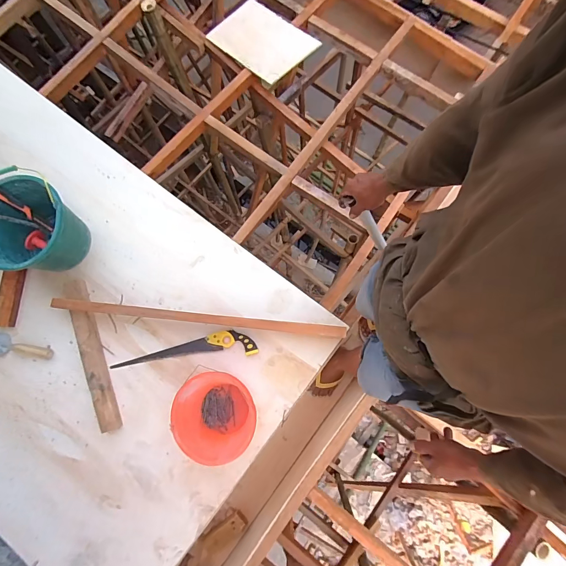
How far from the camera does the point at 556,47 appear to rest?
0.618 ft

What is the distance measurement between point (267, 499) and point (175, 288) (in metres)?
0.882

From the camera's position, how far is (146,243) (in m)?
1.248

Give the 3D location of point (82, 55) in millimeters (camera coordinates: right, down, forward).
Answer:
(-849, -966, 1399)

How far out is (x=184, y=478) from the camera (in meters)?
1.070

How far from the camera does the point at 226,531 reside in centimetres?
125.2

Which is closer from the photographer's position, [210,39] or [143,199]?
[143,199]

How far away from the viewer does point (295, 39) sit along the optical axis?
142.7cm

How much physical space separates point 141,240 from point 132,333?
0.350m

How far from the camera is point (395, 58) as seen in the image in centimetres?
149.3

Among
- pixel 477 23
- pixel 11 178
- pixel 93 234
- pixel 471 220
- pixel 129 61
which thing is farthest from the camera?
pixel 477 23

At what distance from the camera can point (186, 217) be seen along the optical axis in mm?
1278

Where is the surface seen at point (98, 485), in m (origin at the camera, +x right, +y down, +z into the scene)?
(-0.601, 0.659, 1.073)

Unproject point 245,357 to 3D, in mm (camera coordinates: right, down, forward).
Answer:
(-130, 257, 1134)

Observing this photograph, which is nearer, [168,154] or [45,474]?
[45,474]

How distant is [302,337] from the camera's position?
3.785ft

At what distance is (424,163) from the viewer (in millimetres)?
493

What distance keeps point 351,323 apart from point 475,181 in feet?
3.092

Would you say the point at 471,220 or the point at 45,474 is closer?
the point at 471,220

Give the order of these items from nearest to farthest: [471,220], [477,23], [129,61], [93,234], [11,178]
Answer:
[471,220]
[11,178]
[93,234]
[129,61]
[477,23]

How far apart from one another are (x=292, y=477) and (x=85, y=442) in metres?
0.754

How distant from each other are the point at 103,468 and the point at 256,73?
1.618 metres

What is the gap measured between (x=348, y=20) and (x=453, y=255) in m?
1.734
